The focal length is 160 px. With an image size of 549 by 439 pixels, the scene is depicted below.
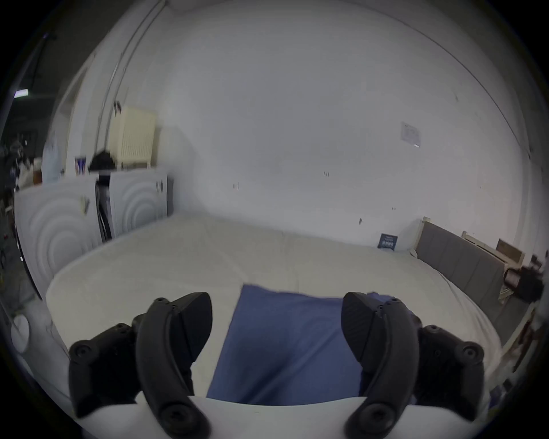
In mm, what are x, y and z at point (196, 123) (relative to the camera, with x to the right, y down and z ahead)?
(-654, -816, 1111)

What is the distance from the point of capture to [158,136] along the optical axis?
3.868 ft

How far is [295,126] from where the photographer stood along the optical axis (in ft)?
3.397

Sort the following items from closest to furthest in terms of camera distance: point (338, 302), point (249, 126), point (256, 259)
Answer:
point (338, 302)
point (256, 259)
point (249, 126)

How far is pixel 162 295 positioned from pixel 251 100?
1317 mm

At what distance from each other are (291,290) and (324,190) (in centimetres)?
79.4

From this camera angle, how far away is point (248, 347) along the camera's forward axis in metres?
0.320

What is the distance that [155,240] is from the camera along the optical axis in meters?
0.689

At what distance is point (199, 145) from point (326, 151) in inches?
39.10

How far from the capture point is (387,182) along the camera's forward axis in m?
1.034

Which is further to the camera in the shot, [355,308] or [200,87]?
[200,87]

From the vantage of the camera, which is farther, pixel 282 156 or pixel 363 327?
pixel 282 156

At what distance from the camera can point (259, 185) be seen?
46.43 inches

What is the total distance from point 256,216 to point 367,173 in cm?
90.3

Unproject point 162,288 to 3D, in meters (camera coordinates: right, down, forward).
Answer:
(-0.373, 0.227, 0.427)

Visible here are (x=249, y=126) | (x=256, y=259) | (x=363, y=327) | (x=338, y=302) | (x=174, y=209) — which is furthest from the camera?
(x=174, y=209)

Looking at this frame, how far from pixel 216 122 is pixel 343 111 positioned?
3.194 ft

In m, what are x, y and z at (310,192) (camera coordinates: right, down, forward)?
(0.253, -0.201, 1.141)

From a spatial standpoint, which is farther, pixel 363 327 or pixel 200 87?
pixel 200 87

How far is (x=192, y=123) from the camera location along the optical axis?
1.114 meters

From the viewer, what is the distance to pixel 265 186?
3.859 feet

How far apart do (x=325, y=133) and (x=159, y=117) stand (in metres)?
1.558

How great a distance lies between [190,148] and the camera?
1.175 metres
